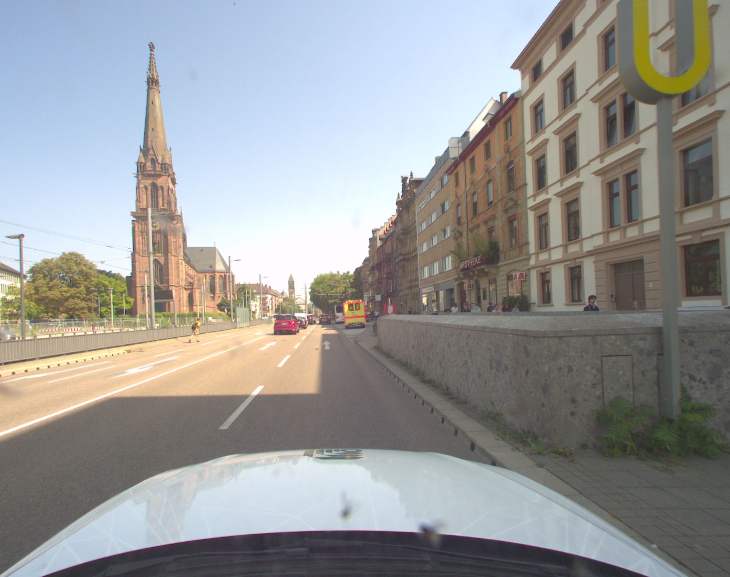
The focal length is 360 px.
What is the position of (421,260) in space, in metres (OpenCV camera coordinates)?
(7.21, -3.56, 49.72)

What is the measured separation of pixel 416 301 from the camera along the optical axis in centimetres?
5271

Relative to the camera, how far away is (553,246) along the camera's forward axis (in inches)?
873

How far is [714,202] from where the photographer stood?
13691 mm

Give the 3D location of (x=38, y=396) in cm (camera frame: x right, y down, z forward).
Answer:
(-695, 225, 675)

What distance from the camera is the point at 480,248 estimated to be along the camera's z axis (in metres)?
28.8

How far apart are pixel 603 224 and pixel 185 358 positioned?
19.6m

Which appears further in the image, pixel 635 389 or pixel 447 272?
pixel 447 272

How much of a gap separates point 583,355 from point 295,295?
7041 cm

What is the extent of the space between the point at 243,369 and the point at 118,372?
3.83m

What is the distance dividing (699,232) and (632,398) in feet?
45.6

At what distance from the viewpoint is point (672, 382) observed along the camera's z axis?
3931 mm

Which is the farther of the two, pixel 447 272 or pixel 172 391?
pixel 447 272

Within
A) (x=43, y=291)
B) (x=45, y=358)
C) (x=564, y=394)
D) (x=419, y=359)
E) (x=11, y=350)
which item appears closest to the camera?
(x=564, y=394)

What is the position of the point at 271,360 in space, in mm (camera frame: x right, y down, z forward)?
(-3310, 2476, 11958)

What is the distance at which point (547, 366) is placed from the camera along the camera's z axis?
3.81 m

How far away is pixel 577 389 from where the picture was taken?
3.86m

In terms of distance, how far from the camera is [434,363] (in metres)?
7.29

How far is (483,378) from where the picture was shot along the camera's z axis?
504cm

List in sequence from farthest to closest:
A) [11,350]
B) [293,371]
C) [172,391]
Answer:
[11,350] → [293,371] → [172,391]

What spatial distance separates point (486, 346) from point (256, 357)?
9.66 m

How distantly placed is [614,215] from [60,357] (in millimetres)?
25118

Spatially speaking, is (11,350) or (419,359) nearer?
(419,359)
